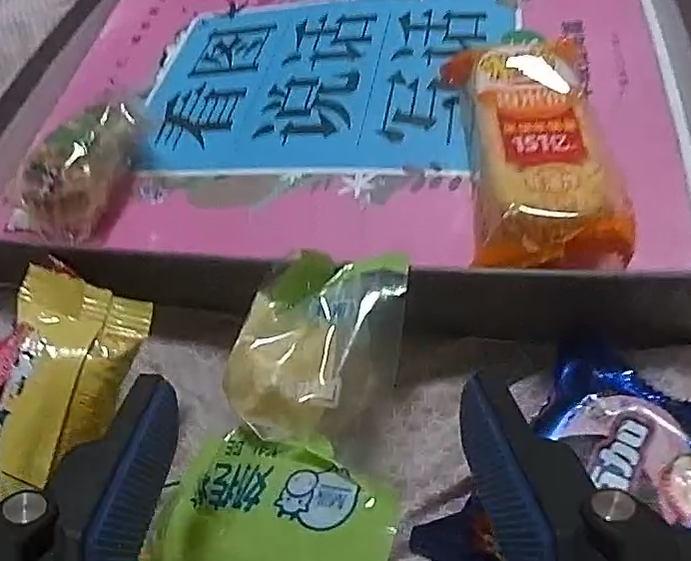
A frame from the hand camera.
Find an orange biscuit pack. Give the pixel, then the depth in centimeters.

(541, 159), 16.6 cm

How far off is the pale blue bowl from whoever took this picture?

This photo doesn't show any pale blue bowl.

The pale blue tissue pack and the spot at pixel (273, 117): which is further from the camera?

There isn't a pale blue tissue pack in this view.

